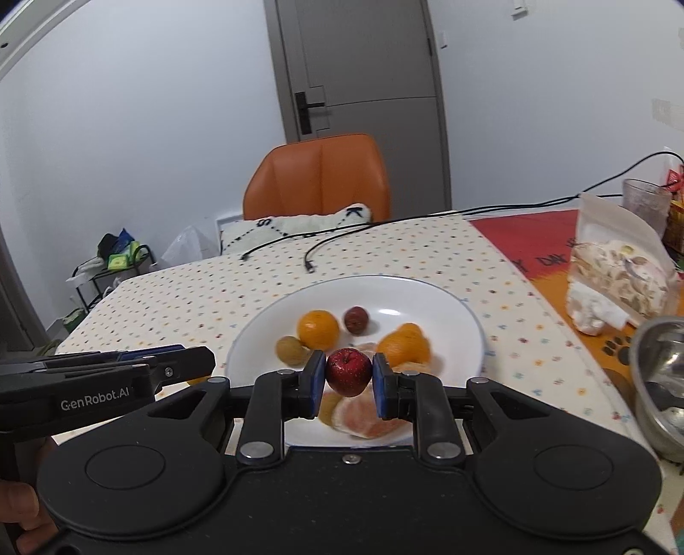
Judging by eye, the small red apple at <349, 372> is 0.12m from the camera.
Of the dark red fruit at <356, 319> and the peeled citrus at <364, 421>, the one sitting further away is the dark red fruit.
The brownish-green fruit at <291, 351> has a depth from the camera of 0.27m.
